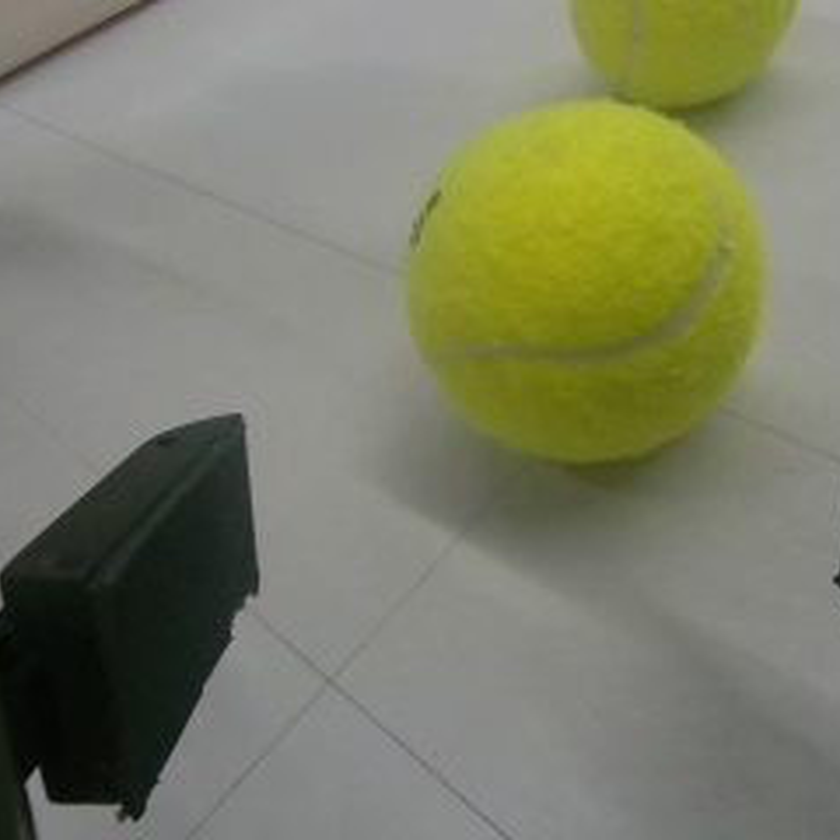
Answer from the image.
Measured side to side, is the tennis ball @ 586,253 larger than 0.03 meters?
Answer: yes
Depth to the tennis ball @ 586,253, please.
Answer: 0.115 meters
